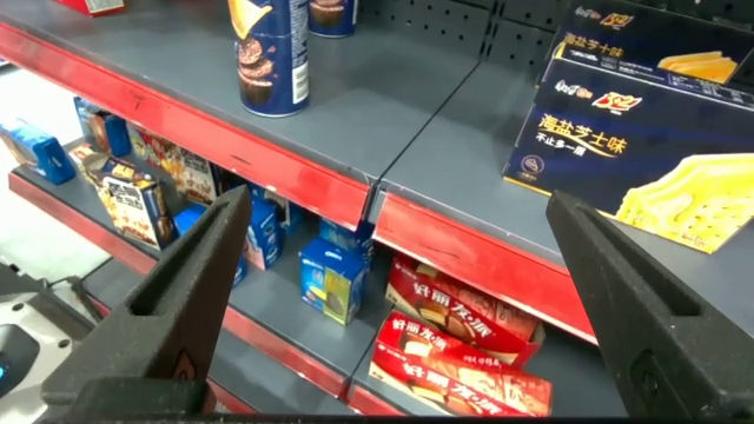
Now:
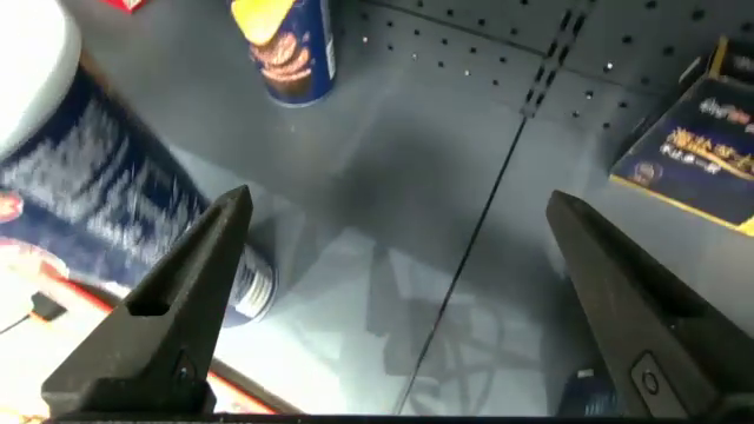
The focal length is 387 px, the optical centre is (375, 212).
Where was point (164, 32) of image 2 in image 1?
out of view
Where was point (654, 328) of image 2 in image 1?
on the gripper
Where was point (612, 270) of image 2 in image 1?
on the gripper
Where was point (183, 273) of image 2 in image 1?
on the gripper
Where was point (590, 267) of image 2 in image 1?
on the gripper
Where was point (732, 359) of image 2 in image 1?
on the gripper
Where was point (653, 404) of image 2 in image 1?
on the gripper
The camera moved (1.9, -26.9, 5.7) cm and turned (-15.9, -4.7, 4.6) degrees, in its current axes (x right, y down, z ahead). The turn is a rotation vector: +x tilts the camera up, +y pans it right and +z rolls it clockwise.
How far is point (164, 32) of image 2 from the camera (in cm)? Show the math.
Same point in image 1: out of view, so can't triangulate
Estimated depth ≈ 42.6 cm
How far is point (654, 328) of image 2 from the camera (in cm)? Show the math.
Same point in image 1: it moves with the camera, so can't triangulate
Estimated depth ≈ 7.7 cm
